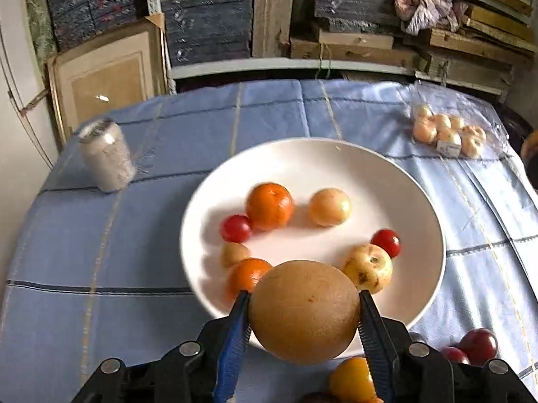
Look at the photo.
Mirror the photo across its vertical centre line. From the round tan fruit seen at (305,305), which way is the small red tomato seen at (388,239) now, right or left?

Left.

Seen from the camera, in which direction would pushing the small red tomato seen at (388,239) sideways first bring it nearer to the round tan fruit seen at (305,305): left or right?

Left.

